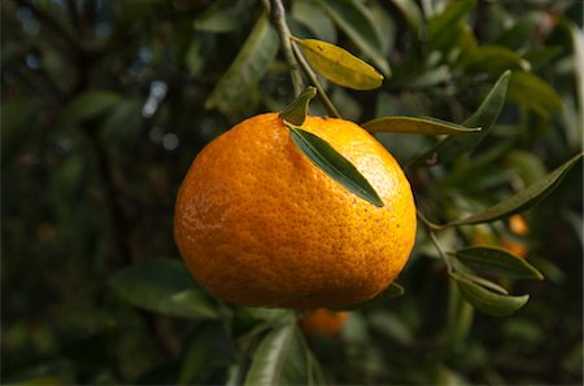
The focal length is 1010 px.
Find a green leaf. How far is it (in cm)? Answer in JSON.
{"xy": [415, 126], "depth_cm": 30.2}
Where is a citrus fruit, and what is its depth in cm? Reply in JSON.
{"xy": [291, 216], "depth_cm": 28.8}
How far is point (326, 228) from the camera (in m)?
0.29
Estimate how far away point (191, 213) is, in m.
0.30
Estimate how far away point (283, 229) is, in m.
0.29
